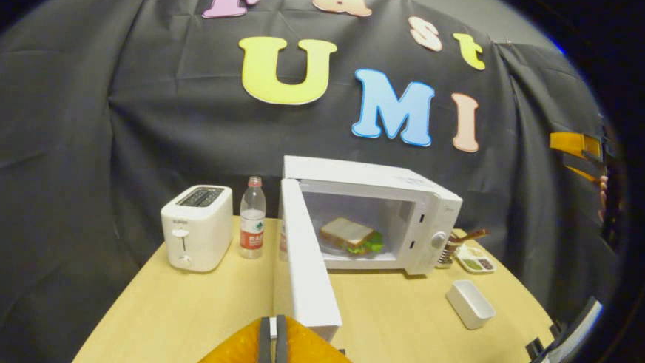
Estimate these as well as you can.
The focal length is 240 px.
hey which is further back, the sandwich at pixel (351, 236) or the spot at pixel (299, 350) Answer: the sandwich at pixel (351, 236)
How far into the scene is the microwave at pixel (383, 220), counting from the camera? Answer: 72 centimetres
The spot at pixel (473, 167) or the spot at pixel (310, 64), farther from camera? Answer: the spot at pixel (473, 167)
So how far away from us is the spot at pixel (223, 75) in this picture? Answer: 69 centimetres
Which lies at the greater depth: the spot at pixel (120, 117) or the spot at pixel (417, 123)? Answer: the spot at pixel (417, 123)
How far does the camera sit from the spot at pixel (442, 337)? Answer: 36 centimetres
